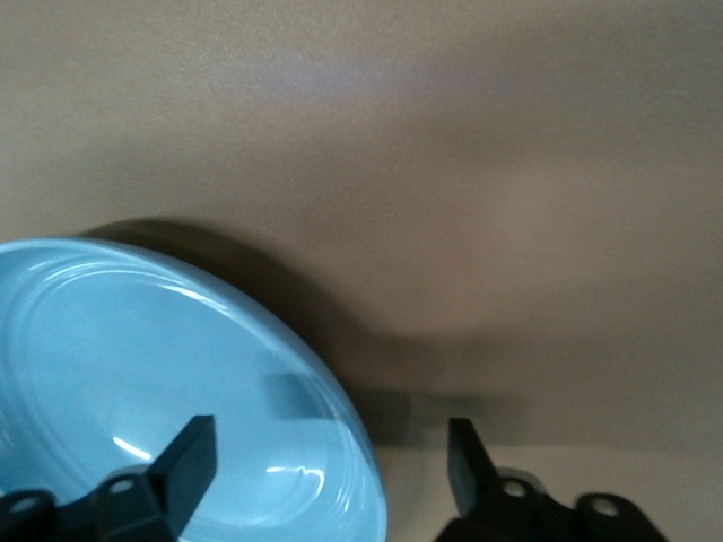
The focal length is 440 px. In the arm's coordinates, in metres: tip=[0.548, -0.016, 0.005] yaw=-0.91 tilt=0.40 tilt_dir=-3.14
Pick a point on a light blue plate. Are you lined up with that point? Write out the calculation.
Light blue plate: at (124, 341)
Where the gripper would land: (337, 427)
Error right in the image ≈ -0.091 m
Error up in the image ≈ 0.024 m
Image right, in the arm's axes = (cos(yaw), sin(yaw)) = (cos(-0.91), sin(-0.91)) = (0.614, -0.790)
Image up, in the arm's axes = (-sin(yaw), cos(yaw)) = (0.790, 0.614)
Move = error right × image right + error up × image up = -0.091 × (0.614, -0.790) + 0.024 × (0.790, 0.614) = (-0.037, 0.087) m
New position = tip + move = (0.548, -0.016) + (-0.037, 0.087) = (0.511, 0.071) m
Length of the move = √((-0.037)² + 0.087²) = 0.095 m
Lined up (within 0.02 m)? 0.095 ≥ 0.02, so no
